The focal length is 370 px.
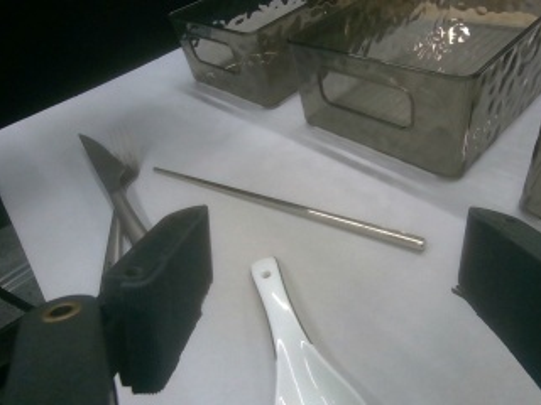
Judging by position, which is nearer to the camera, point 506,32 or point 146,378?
point 146,378

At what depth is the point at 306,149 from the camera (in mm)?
308

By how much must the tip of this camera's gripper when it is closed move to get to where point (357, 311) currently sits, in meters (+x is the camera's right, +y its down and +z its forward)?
(0.028, 0.052, 0.082)

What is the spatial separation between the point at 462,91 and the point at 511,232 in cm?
14.7

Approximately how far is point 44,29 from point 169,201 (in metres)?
0.88

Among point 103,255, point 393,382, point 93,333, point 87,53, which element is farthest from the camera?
point 87,53

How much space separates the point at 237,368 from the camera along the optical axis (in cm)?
18.8

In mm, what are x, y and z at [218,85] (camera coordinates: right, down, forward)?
(-57, -132, 418)

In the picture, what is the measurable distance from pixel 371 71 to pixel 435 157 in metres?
0.07

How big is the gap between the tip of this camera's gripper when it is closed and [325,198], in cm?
15.2

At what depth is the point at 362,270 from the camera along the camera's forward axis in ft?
0.69

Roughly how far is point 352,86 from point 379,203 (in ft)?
0.29

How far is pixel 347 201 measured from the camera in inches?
9.96

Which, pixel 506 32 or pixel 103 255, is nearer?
pixel 103 255

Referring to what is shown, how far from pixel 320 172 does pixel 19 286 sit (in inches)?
52.66

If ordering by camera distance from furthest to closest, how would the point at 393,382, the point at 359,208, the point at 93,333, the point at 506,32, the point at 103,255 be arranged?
the point at 506,32 → the point at 103,255 → the point at 359,208 → the point at 393,382 → the point at 93,333

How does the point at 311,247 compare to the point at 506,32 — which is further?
the point at 506,32

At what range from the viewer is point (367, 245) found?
0.22 meters

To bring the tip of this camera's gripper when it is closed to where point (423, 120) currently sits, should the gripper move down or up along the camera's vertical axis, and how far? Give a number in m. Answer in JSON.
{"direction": "up", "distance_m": 0.059}

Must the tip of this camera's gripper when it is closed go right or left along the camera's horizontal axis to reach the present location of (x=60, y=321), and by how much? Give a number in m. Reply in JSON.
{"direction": "left", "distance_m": 0.053}

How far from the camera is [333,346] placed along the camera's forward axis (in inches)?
7.21

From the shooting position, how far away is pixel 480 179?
236 mm

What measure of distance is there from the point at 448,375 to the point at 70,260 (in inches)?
10.13

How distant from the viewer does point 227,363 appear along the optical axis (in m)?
0.19

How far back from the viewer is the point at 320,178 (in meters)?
0.28

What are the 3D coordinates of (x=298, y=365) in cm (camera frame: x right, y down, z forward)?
(1.4, 7.9, 17.8)

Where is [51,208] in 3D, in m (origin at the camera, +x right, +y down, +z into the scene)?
(-0.187, 0.005, 0.333)
